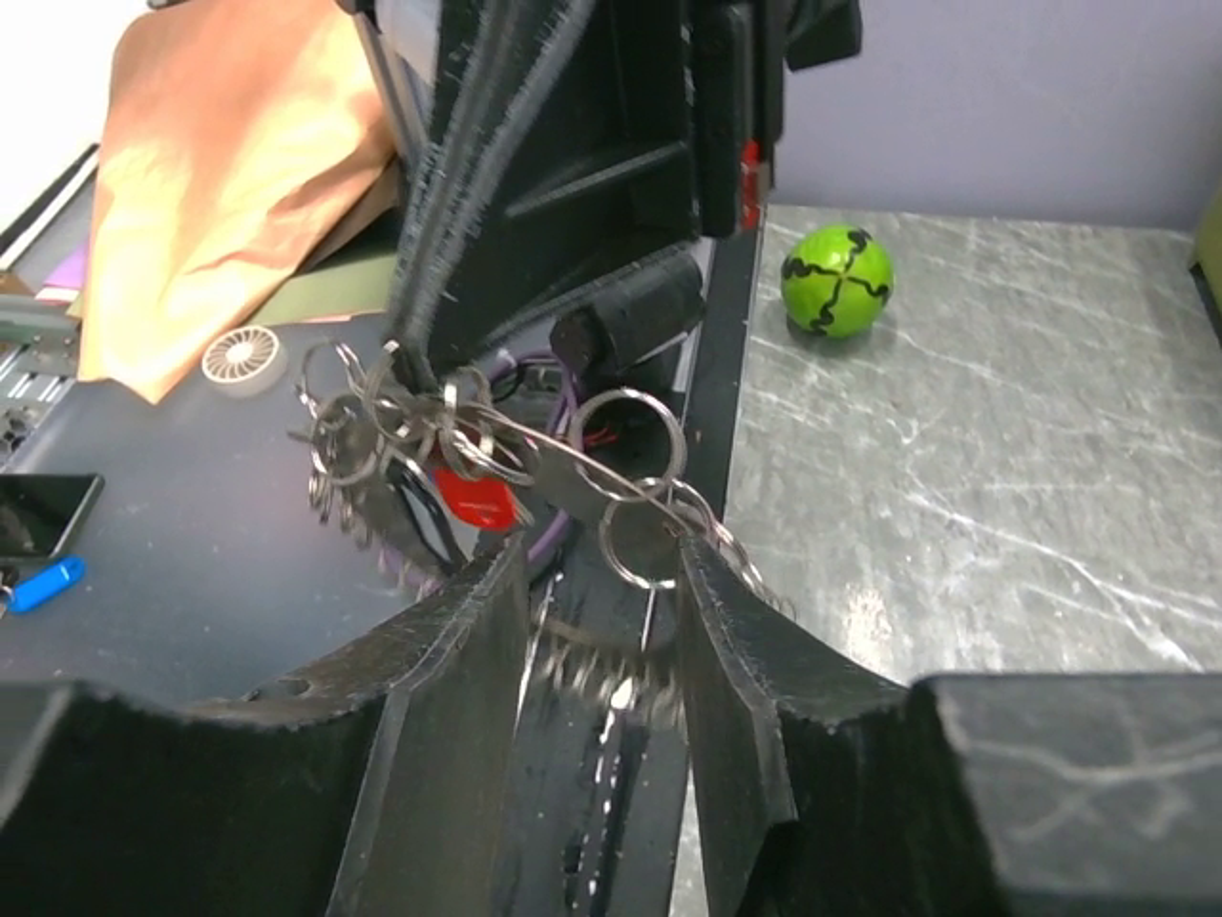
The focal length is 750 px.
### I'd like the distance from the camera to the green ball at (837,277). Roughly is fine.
About 53 centimeters.

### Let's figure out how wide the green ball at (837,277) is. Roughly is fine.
Looks like 8 centimeters.

